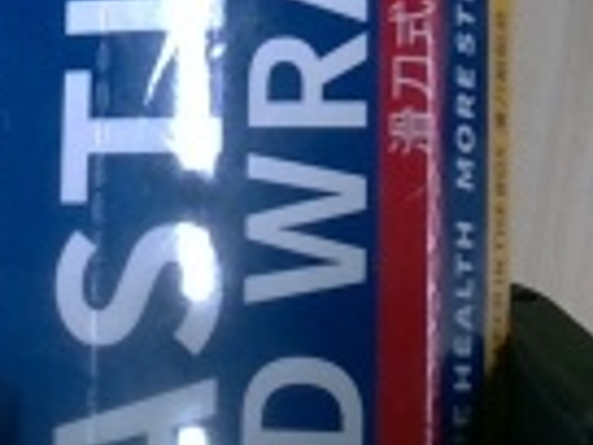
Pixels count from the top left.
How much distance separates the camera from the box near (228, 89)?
7 centimeters
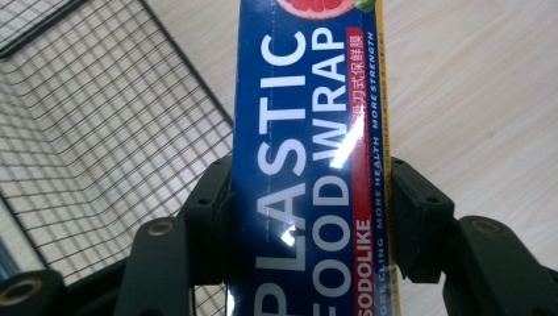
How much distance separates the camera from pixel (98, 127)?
25 centimeters
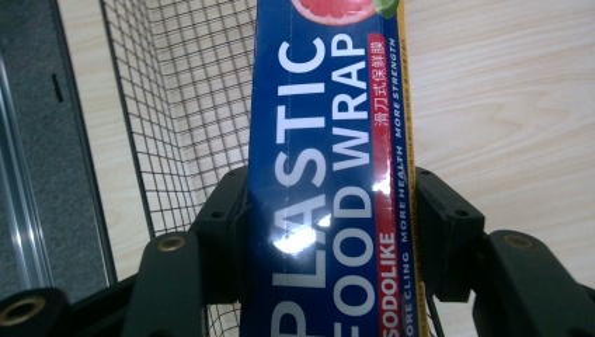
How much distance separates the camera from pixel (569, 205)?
24 centimeters
